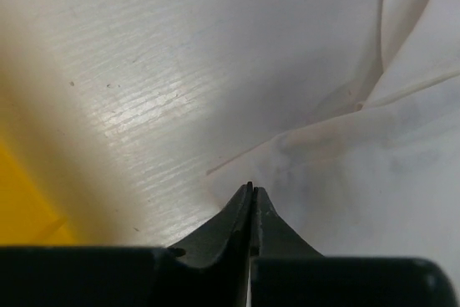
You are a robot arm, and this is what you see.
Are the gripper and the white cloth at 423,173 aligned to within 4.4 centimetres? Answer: No
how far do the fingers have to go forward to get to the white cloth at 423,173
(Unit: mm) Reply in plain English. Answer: Counting only the direction the gripper points, the white cloth at 423,173 is ahead of the jaw tips by 17 millimetres.
